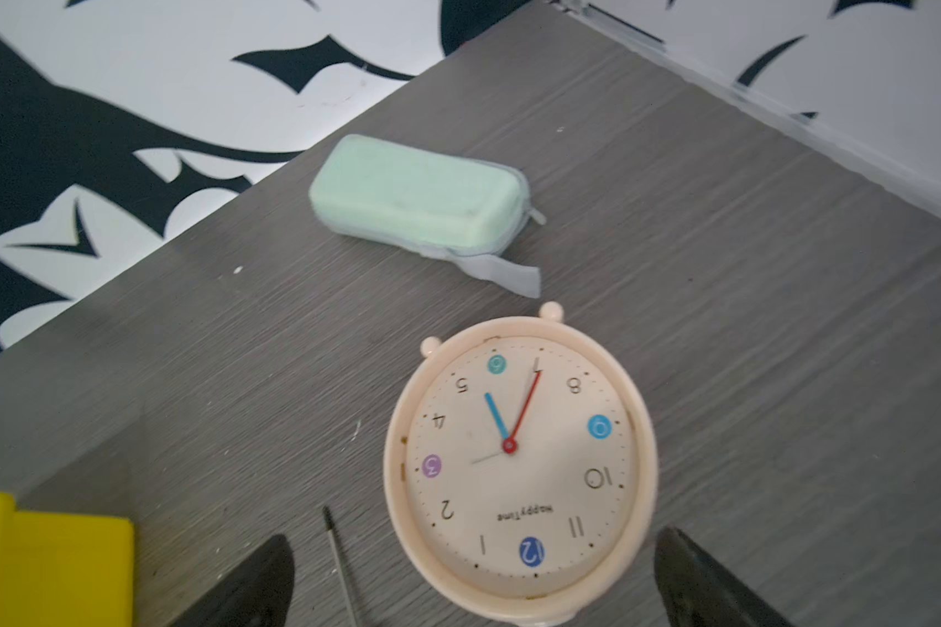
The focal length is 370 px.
**Question:** What is the depth gap between the gripper fingertips and the cream clock, along the approach direction only (centimeters)?
**Answer:** 7.0 centimetres

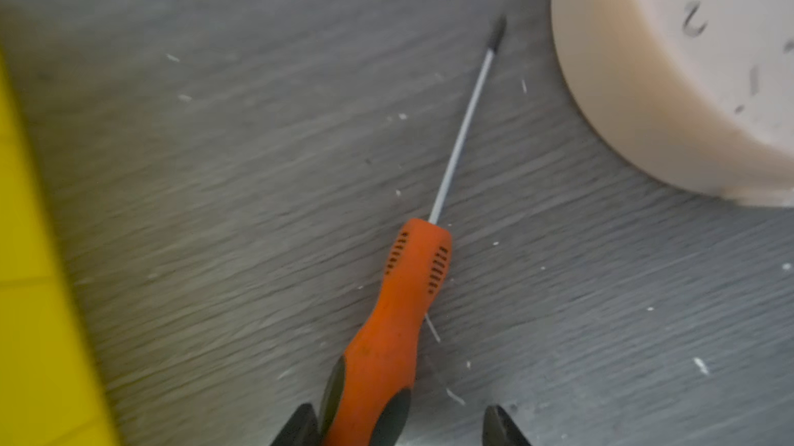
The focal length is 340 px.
**Question:** What is the depth gap between the gripper fingertips and the clock @ (676, 118), along the approach direction only (centimeters)?
**Answer:** 2.4 centimetres

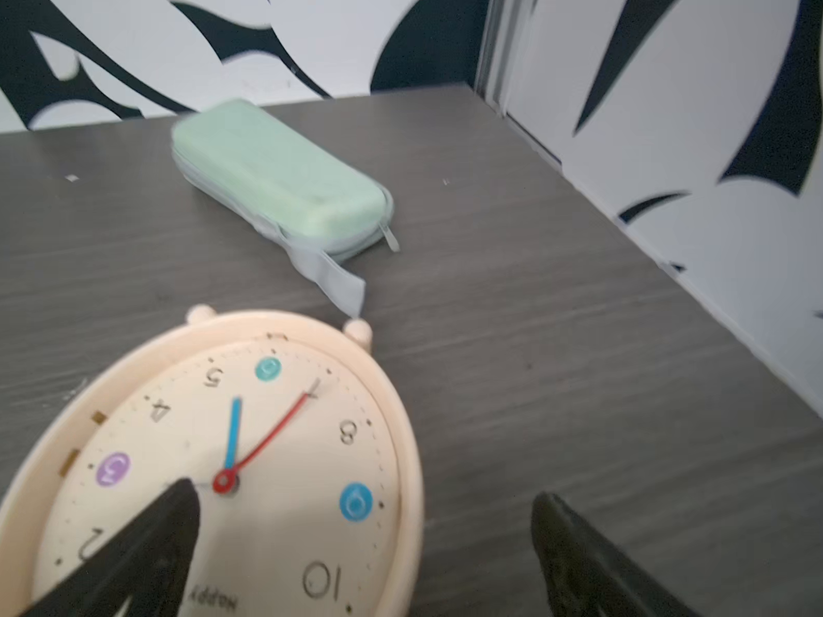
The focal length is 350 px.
**Question:** What is the depth gap between the gripper fingertips and the clock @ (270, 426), along the approach direction only (centimeters)?
**Answer:** 3.5 centimetres

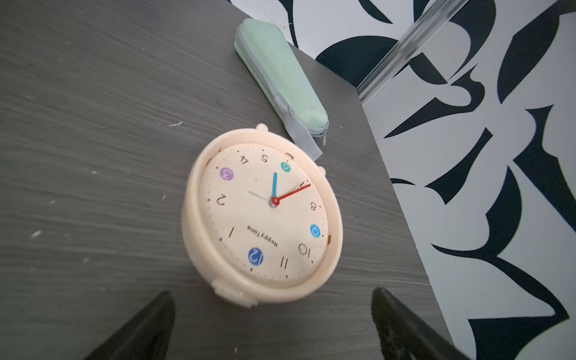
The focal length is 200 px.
**Question:** What is the depth gap between the gripper fingertips and the green case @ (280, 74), along the approach direction only (centimeters)?
**Answer:** 21.2 centimetres

